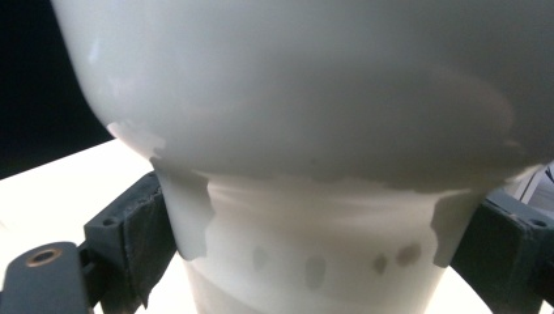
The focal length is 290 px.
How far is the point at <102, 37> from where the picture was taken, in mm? 47 mm
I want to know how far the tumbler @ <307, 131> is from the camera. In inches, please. 1.7 in
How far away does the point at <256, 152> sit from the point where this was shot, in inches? 1.8 in
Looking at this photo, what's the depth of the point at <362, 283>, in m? 0.062 m
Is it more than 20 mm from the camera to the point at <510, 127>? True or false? true
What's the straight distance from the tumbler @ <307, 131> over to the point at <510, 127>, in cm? 3.3 cm
